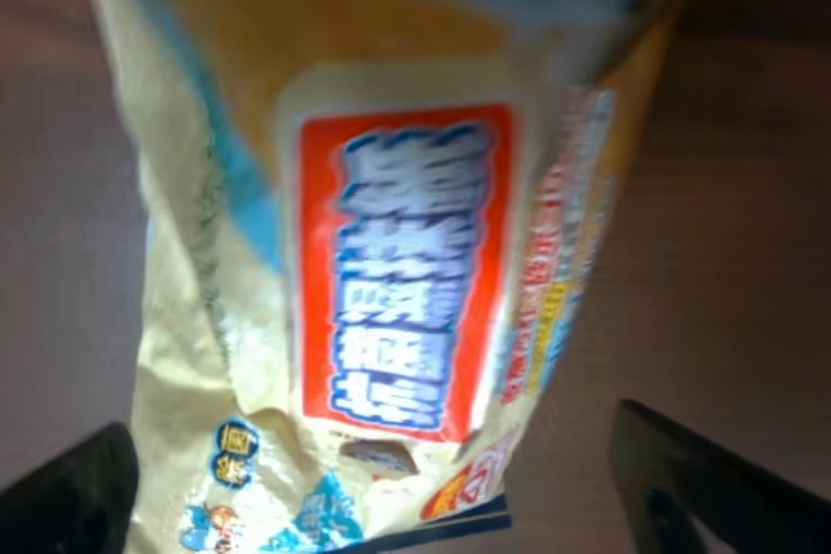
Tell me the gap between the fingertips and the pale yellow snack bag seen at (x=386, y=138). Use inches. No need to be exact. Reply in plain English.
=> The Euclidean distance from the gripper fingertips to the pale yellow snack bag seen at (x=386, y=138) is 2 inches.
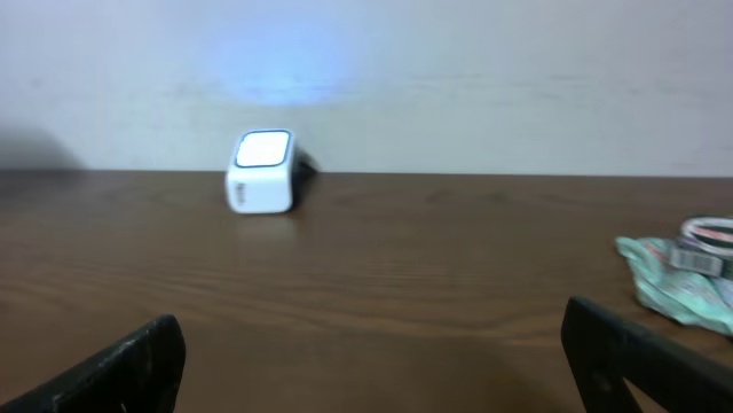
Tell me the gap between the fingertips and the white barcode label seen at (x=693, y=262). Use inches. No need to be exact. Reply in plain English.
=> The Euclidean distance from the gripper fingertips to the white barcode label seen at (x=693, y=262) is 14 inches.
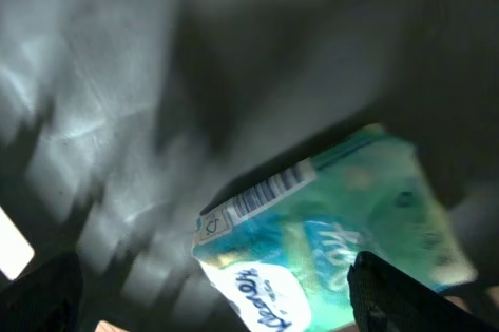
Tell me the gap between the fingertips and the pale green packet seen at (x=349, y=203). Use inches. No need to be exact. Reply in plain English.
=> The Euclidean distance from the gripper fingertips to the pale green packet seen at (x=349, y=203) is 2 inches.
